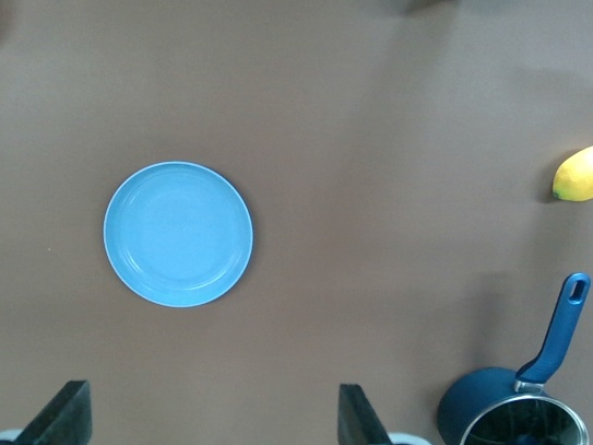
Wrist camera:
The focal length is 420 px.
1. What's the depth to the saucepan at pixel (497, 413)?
I'd estimate 0.567m.
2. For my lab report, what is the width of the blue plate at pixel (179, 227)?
My estimate is 0.203m.
